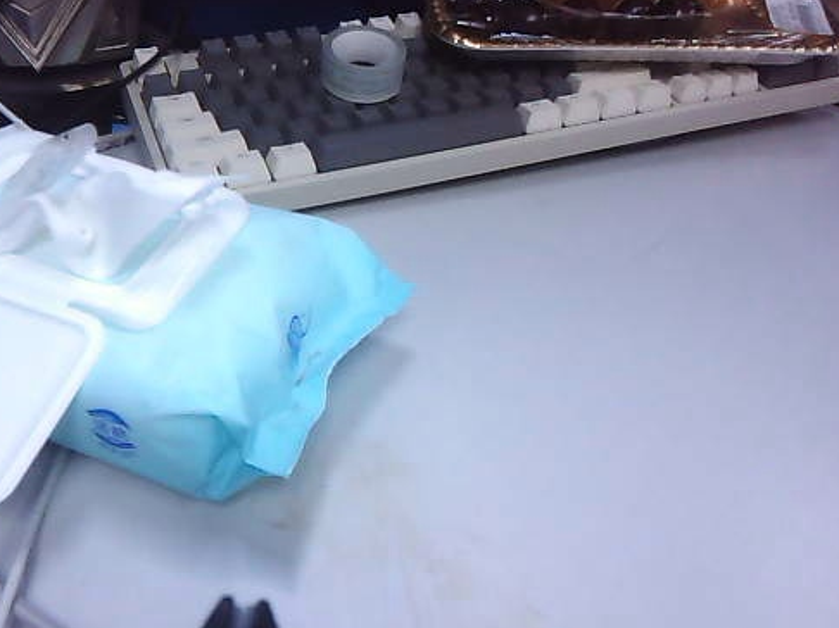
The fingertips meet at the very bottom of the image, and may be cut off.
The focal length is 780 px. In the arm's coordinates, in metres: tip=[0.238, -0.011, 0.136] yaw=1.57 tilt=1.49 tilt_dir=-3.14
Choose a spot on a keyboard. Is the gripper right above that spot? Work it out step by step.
Keyboard: at (479, 114)
Going straight down, the gripper lands: below the image
Error right in the image ≈ 0.091 m
Error up in the image ≈ 0.354 m
Image right, in the arm's axes = (cos(yaw), sin(yaw)) = (cos(1.57), sin(1.57)) = (0.001, 1.000)
Image up, in the arm's axes = (-sin(yaw), cos(yaw)) = (-1.000, 0.001)
Move = error right × image right + error up × image up = 0.091 × (0.001, 1.000) + 0.354 × (-1.000, 0.001) = (-0.354, 0.091) m
Target = tip + move = (0.238, -0.011) + (-0.354, 0.091) = (-0.116, 0.080) m
Distance to move = √((-0.354)² + 0.091²) = 0.366 m
Lined up (within 0.02 m)? 0.366 ≥ 0.02, so no
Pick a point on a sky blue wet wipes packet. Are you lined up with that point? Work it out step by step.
Sky blue wet wipes packet: at (220, 349)
Going straight down, the gripper lands: below the image
Error right in the image ≈ -0.025 m
Error up in the image ≈ 0.139 m
Image right, in the arm's axes = (cos(yaw), sin(yaw)) = (cos(1.57), sin(1.57)) = (0.001, 1.000)
Image up, in the arm's axes = (-sin(yaw), cos(yaw)) = (-1.000, 0.001)
Move = error right × image right + error up × image up = -0.025 × (0.001, 1.000) + 0.139 × (-1.000, 0.001) = (-0.139, -0.025) m
Target = tip + move = (0.238, -0.011) + (-0.139, -0.025) = (0.099, -0.036) m
Distance to move = √((-0.139)² + (-0.025)²) = 0.141 m
Lined up (within 0.02 m)? 0.141 ≥ 0.02, so no
